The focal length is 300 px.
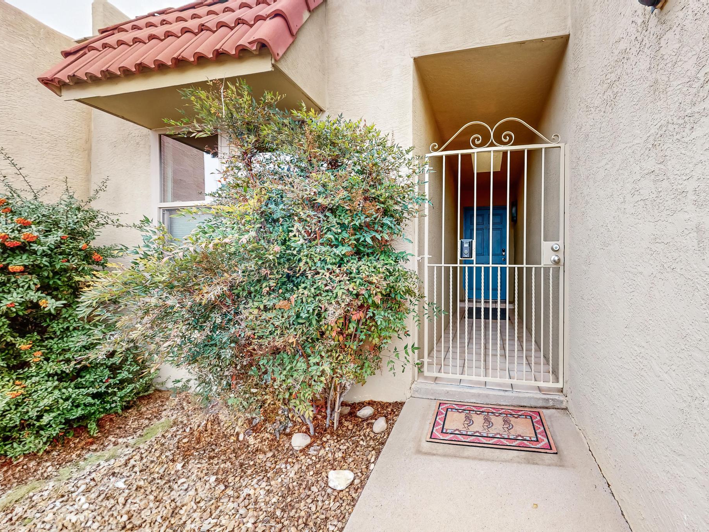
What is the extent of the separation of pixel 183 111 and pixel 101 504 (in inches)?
132

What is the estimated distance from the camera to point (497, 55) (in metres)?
2.84

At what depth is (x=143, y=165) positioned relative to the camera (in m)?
3.78

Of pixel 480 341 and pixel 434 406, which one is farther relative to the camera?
pixel 480 341

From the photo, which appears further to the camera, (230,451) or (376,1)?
(376,1)

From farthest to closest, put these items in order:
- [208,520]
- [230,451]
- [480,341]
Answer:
[480,341] > [230,451] > [208,520]

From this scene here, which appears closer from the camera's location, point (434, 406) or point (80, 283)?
point (434, 406)

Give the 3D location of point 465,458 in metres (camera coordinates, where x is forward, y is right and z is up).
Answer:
(2.10, 0.80, -1.36)

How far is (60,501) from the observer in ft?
7.34

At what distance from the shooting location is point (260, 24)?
2.56 m

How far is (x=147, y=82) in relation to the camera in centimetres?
277

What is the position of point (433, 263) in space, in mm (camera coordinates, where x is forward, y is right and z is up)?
(4295, 1165, 39)

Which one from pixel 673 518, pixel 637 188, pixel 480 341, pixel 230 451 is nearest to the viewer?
pixel 673 518

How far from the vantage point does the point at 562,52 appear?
9.01ft

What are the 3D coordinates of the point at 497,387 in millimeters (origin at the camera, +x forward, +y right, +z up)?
(2825, 1390, -1165)

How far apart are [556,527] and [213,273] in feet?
8.49

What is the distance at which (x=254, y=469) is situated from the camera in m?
2.30

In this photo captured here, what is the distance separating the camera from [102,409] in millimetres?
3102

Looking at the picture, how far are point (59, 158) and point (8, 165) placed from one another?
42cm

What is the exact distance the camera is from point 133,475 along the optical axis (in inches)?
95.1

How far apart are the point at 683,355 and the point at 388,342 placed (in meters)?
1.93

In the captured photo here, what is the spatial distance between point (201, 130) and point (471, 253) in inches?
126

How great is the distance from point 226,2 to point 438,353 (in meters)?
4.77
